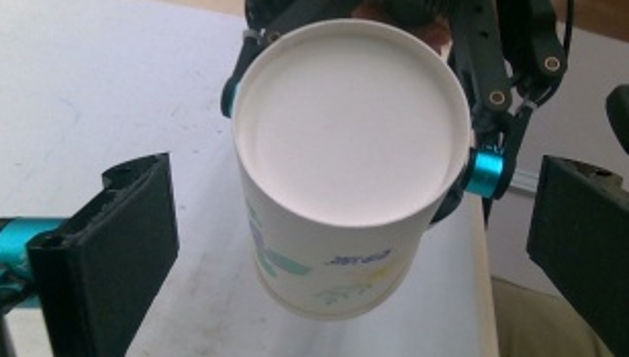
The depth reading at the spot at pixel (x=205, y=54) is 431 mm.
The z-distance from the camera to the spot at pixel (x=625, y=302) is 74 mm.
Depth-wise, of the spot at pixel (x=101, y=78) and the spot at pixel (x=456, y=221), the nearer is the spot at pixel (x=456, y=221).
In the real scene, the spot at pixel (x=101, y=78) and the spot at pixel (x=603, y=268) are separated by 399 mm, point to point.
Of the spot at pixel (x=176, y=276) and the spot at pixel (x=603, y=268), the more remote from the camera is the spot at pixel (x=176, y=276).
